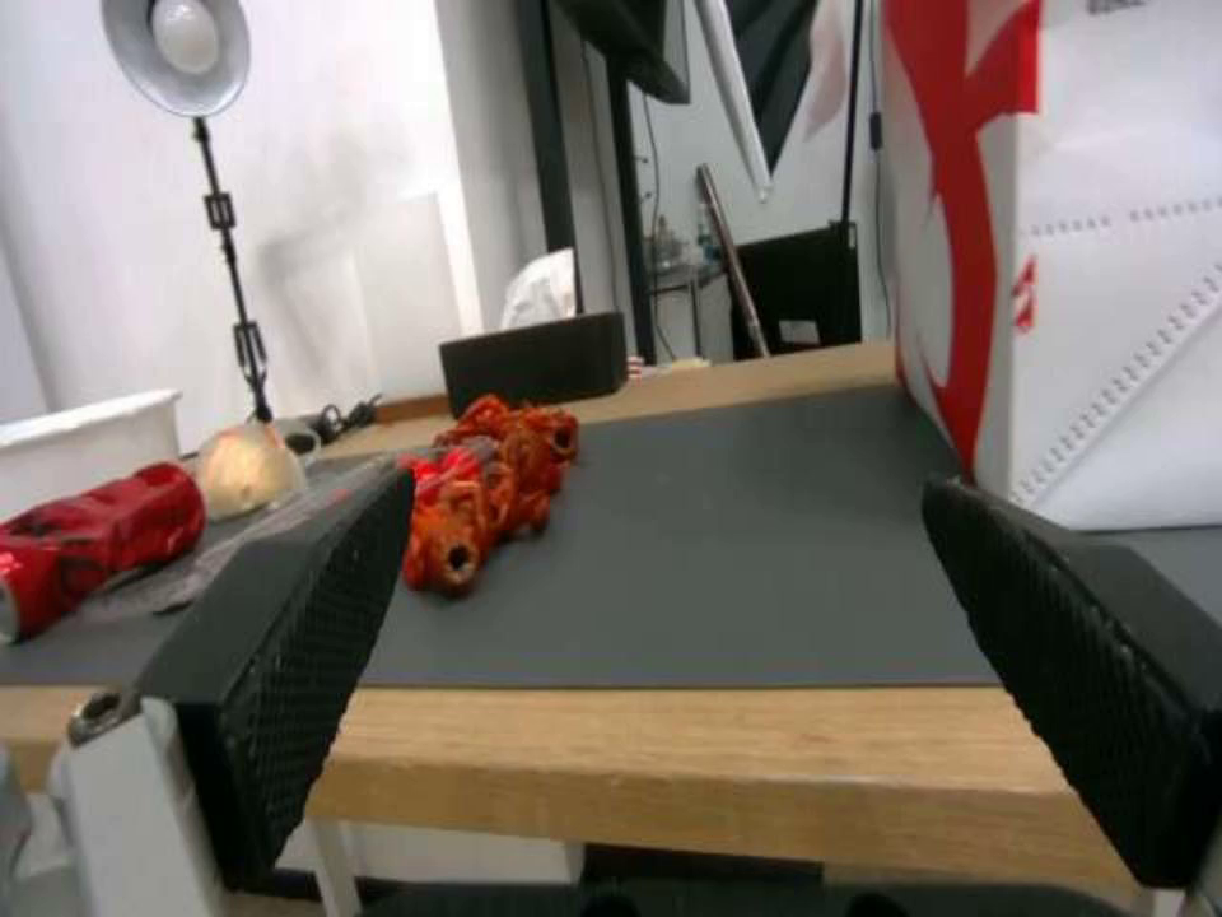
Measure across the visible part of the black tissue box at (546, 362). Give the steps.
Physical span ≈ 23.9 cm
Edge pixels: (446, 379), (625, 349)
Apparent span = √((625 − 446)² + (379 − 349)²) = 181 px
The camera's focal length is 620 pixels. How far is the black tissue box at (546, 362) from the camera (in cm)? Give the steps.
Distance from the camera = focal length × physical span / apparent span = 620 × 23.9 / 181 = 81.9 cm
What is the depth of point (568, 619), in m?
0.276
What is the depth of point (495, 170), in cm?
98.5
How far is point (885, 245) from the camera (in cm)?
250.4
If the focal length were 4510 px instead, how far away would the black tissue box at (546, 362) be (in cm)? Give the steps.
Distance from the camera = focal length × physical span / apparent span = 4510 × 23.9 / 181 = 595.5 cm
